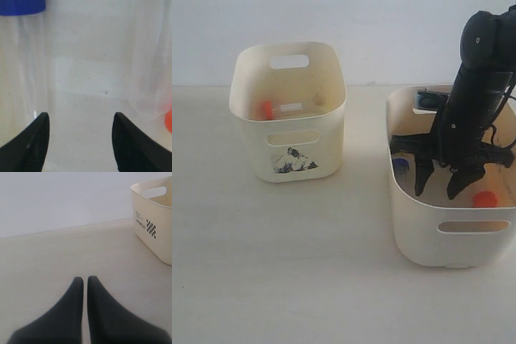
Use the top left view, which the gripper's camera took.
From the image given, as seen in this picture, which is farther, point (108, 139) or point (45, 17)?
point (108, 139)

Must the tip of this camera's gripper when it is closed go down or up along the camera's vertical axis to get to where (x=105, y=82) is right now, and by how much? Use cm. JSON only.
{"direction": "up", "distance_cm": 3.0}

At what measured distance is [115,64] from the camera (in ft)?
0.459

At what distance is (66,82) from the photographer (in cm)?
15.1

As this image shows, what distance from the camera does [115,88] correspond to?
0.149 metres

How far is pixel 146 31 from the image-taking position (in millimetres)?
126

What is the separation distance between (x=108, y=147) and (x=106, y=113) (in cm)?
4.0

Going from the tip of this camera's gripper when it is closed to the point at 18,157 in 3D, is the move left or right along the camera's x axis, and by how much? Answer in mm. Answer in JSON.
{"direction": "left", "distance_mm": 22}

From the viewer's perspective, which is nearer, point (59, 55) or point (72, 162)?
point (59, 55)

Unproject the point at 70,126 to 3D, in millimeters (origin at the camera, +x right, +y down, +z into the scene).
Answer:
(-15, 39, 172)

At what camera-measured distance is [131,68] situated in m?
0.140

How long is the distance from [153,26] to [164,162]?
92mm

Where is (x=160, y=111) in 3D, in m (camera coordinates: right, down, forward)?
(0.064, 0.022, 0.154)

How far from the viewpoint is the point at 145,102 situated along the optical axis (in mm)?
152

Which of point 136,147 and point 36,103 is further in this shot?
point 36,103

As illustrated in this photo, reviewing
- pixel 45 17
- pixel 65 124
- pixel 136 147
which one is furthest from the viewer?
pixel 65 124

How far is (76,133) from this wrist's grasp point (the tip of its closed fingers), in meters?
0.058

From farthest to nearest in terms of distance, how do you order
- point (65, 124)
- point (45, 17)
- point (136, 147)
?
point (65, 124)
point (45, 17)
point (136, 147)

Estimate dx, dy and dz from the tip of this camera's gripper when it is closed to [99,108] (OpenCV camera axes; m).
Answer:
(0.015, -0.006, 0.039)

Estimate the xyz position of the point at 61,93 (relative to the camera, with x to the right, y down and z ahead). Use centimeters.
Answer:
(-2.2, 0.6, 15.6)

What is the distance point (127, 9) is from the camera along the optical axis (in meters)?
0.121

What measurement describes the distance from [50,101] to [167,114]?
102mm

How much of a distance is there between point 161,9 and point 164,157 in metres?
0.095

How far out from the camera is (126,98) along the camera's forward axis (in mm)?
153

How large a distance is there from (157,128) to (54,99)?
96mm

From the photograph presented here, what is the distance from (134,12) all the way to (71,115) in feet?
0.334

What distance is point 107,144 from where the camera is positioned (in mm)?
178
